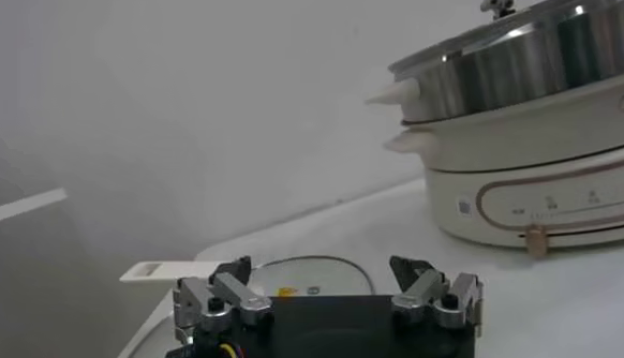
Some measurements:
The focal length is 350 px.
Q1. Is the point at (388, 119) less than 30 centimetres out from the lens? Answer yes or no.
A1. No

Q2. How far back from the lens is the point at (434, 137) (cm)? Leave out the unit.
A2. 37.5

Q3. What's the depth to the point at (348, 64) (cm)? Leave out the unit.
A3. 70.9

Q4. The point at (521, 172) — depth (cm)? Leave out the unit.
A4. 31.4

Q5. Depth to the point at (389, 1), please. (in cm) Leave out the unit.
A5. 68.7

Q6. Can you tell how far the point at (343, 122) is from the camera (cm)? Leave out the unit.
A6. 73.2

